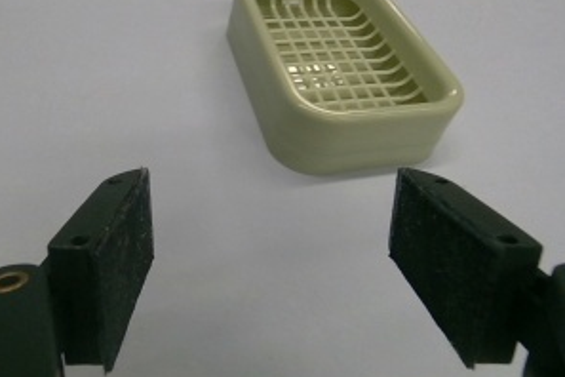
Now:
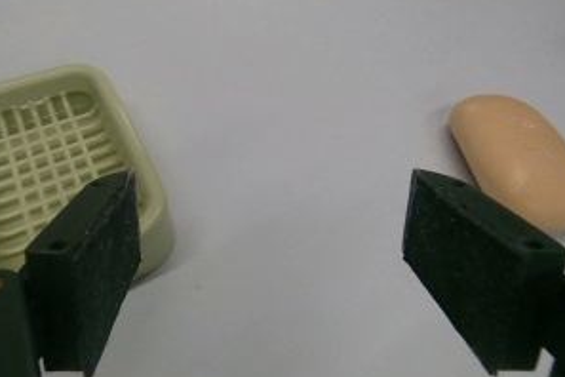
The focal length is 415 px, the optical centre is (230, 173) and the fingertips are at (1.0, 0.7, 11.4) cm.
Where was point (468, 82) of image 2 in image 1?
out of view
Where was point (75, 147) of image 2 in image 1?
[344, 42]
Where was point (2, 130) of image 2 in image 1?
[275, 12]
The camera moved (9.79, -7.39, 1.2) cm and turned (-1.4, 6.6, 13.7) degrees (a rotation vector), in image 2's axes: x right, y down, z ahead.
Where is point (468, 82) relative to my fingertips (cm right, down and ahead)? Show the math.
Same point in image 1: out of view, so can't triangulate
Estimated depth ~ 28.7 cm
Right of the camera ~ 16.7 cm
Down from the camera ~ -6.3 cm
Offset = (right, down, depth) - fingertips = (16.7, -6.3, 28.7) - (1.0, 0.7, 11.4) = (15.7, -7.0, 17.3) cm
Between the fingers? no
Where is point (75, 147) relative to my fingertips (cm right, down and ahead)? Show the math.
Same point in image 1: (344, 42)
Lens distortion: small
With the camera's turn undone = (344, 42) rotated by (1.4, -6.6, -13.7) degrees = (260, 16)
Disparity in x = 260 - 75 = 185 px
Pixels from centre = 260 - 230 = 30 px
Depth = (focal length * move right - pixels from centre * move ahead) / disparity = (415 * 9.79 - 30 * 1.2) / 185 = (4062.85 - 36) / 185 = 4026.85 / 185 = 21.8 cm
Right of the camera = (x - centre x) * depth / focal length = (75 - 230) * 21.8 / 415 = -8.1 cm
Down from the camera = (y - centre y) * depth / focal length = (147 - 173) * 21.8 / 415 = -1.4 cm
Offset = (right, down, depth) - fingertips = (-8.1, -1.4, 21.8) - (1.0, 0.7, 11.4) = (-9.1, -2.1, 10.4) cm
Between the fingers? no
